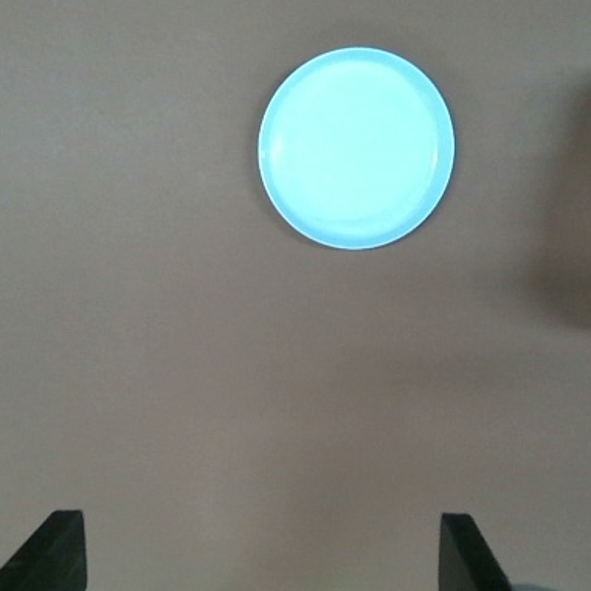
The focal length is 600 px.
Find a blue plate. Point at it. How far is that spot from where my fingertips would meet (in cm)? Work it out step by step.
Where the fingertips would meet: at (261, 547), depth ≈ 16.4 cm
Blue plate: at (359, 127), depth ≈ 58.0 cm
Forward = object depth - fingertip depth = 58.0 - 16.4 = 41.6 cm
Right of the fingertips ≈ 6.8 cm
Down from the fingertips ≈ -24.8 cm
Straight-line distance = sqrt(forward^2 + right^2 + down^2) = sqrt(41.6^2 + 6.8^2 + (-24.8)^2) = 48.9 cm
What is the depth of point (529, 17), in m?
0.559
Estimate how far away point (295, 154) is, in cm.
58.6
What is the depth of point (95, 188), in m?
0.598
